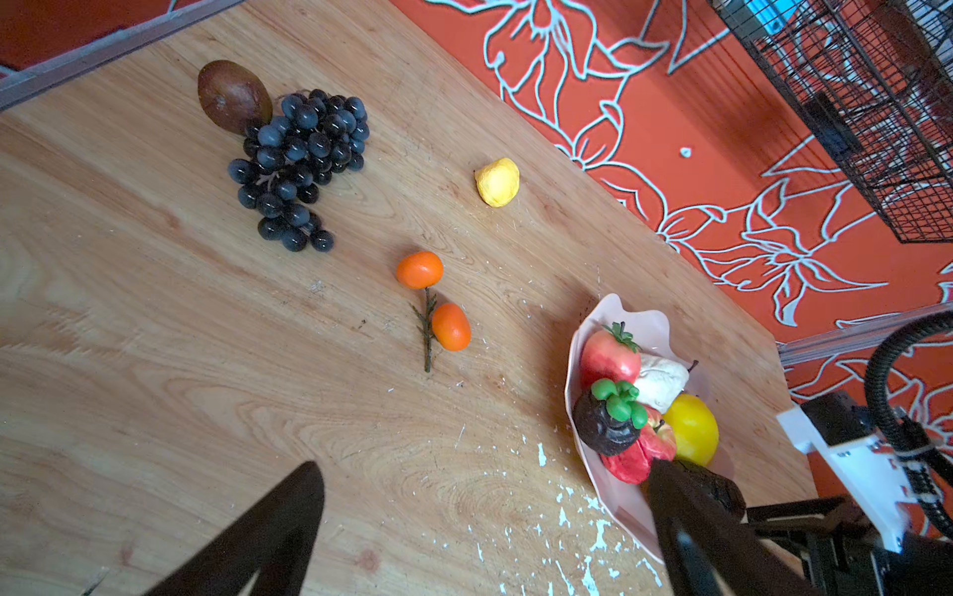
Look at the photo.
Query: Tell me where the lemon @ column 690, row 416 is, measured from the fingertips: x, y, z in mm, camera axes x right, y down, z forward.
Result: (230, 85, 279)
